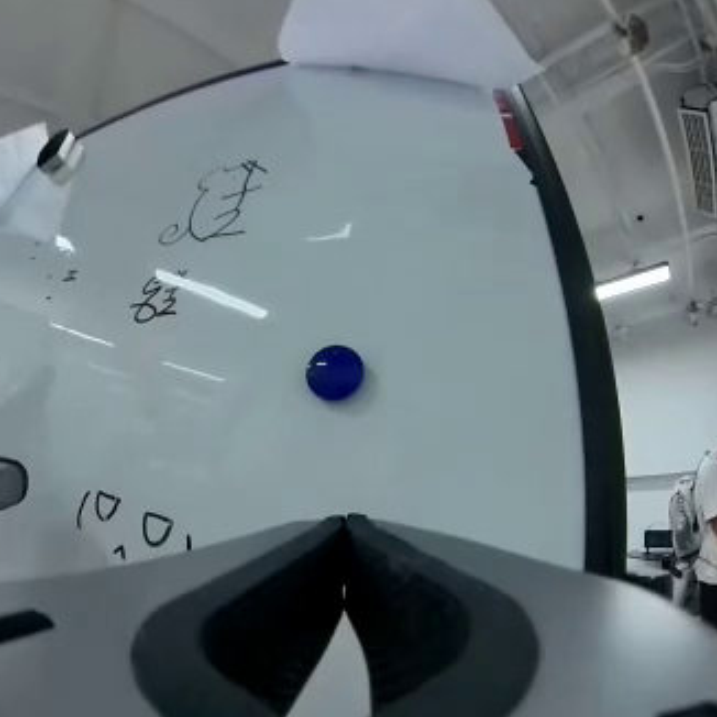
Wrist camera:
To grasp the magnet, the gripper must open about 2.9 centimetres.
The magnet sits 16.3 centimetres from the camera.
